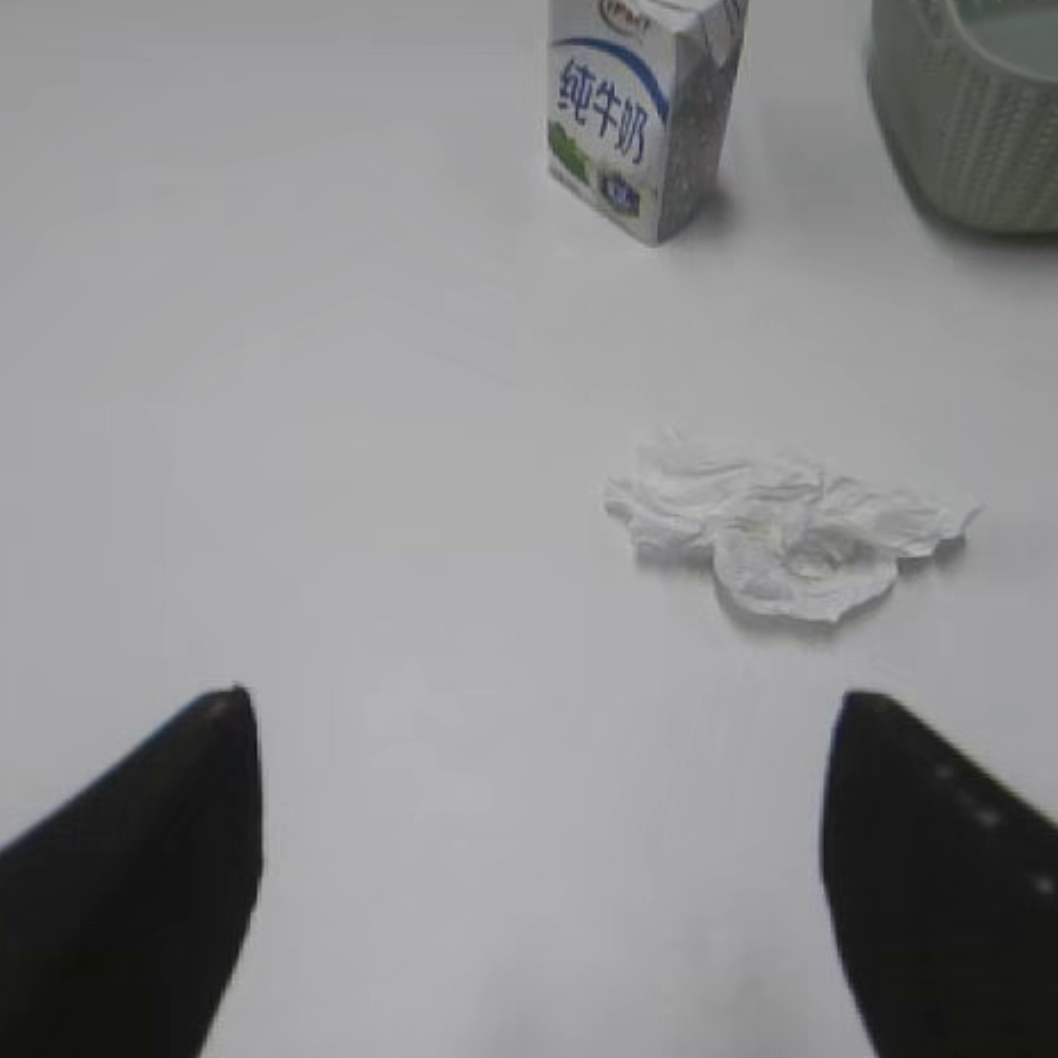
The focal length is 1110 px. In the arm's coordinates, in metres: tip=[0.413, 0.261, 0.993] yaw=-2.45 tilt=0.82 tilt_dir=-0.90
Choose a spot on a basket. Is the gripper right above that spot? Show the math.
Basket: pixel (1025, 119)
Going straight down, the gripper lands at: (513, 949)
Error right in the image ~ 0.171 m
Error up in the image ~ 0.261 m
Image right, in the arm's axes = (cos(yaw), sin(yaw)) = (cos(-2.45), sin(-2.45)) = (-0.770, -0.638)
Image up, in the arm's axes = (-sin(yaw), cos(yaw)) = (0.638, -0.770)
Move = error right * image right + error up * image up = 0.171 * (-0.770, -0.638) + 0.261 * (0.638, -0.770) = (0.035, -0.310) m
New position = tip + move = (0.413, 0.261) + (0.035, -0.310) = (0.448, -0.049) m
Length of the move = sqrt(0.035**2 + (-0.310)**2) = 0.312 m
Lined up (within 0.02 m)? 0.312 >= 0.02, so no
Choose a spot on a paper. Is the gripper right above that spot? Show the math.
Paper: pixel (802, 540)
Going straight down, the gripper lands at: (513, 949)
Error right in the image ~ 0.096 m
Error up in the image ~ 0.127 m
Image right, in the arm's axes = (cos(yaw), sin(yaw)) = (cos(-2.45), sin(-2.45)) = (-0.770, -0.638)
Image up, in the arm's axes = (-sin(yaw), cos(yaw)) = (0.638, -0.770)
Move = error right * image right + error up * image up = 0.096 * (-0.770, -0.638) + 0.127 * (0.638, -0.770) = (0.007, -0.159) m
New position = tip + move = (0.413, 0.261) + (0.007, -0.159) = (0.420, 0.102) m
Length of the move = sqrt(0.007**2 + (-0.159)**2) = 0.159 m
Lined up (within 0.02 m)? 0.159 >= 0.02, so no
